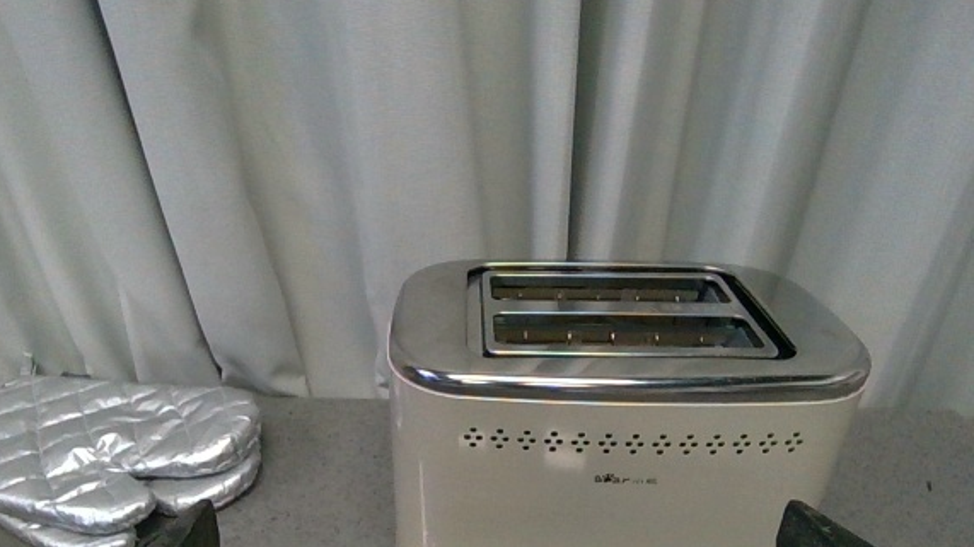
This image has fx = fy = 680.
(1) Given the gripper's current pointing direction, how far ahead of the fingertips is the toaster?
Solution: About 196 mm.
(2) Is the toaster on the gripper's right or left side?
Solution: I'd say right.
